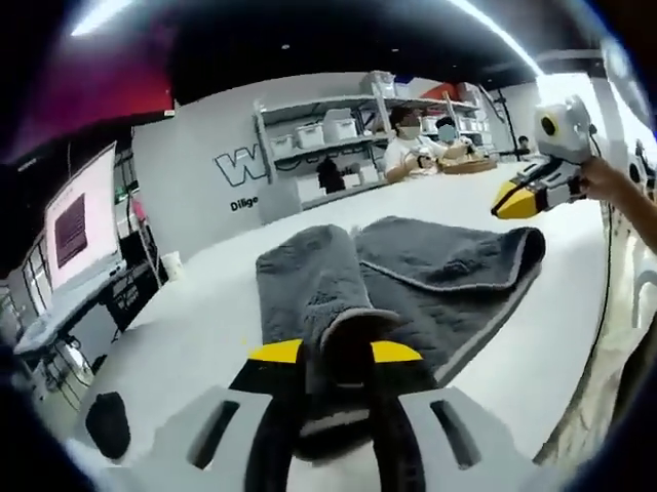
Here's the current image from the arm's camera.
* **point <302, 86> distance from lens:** 2539 millimeters
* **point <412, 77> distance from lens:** 2792 millimeters
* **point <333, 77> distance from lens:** 2626 millimeters
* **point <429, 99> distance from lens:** 2397 millimeters
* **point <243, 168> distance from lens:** 2620 millimeters
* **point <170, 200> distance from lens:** 2214 millimeters
